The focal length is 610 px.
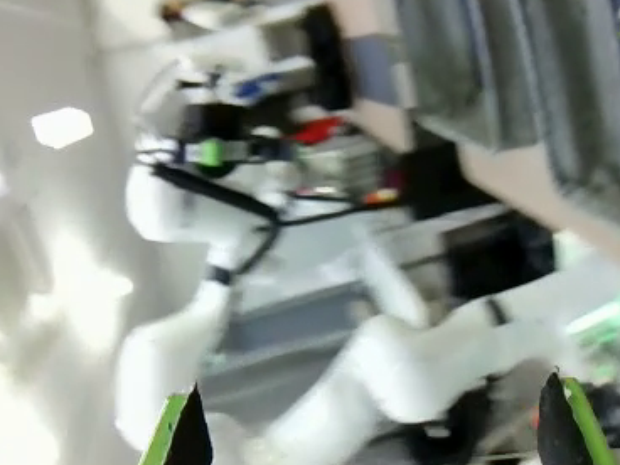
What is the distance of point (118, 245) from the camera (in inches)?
192.44

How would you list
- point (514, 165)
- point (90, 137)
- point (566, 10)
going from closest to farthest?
point (566, 10), point (514, 165), point (90, 137)

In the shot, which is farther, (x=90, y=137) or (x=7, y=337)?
(x=90, y=137)

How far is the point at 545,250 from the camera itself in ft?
8.907

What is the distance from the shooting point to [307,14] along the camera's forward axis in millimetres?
2445

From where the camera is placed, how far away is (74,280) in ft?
12.363

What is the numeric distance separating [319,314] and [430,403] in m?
4.393

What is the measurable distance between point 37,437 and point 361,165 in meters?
1.982

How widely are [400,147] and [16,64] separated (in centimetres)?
291.6

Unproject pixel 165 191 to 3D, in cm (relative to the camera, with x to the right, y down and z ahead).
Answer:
(-17.2, -4.9, 72.8)

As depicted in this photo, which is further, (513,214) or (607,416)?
(513,214)

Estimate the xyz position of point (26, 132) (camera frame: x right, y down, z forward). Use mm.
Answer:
(-1802, -636, 3623)

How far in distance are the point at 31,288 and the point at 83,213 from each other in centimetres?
124.4

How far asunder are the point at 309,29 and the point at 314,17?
0.059 metres

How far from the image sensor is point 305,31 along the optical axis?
2.461 metres

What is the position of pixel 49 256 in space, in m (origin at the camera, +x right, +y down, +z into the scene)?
(-1.560, 0.145, 3.496)

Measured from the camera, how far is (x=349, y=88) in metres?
2.415

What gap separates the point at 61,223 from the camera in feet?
12.488

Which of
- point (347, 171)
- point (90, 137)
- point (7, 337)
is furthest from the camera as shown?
point (90, 137)

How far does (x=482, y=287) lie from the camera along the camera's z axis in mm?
2942

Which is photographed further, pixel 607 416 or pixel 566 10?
pixel 607 416

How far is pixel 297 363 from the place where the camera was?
17.081 ft

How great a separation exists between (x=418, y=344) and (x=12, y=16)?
4039 millimetres
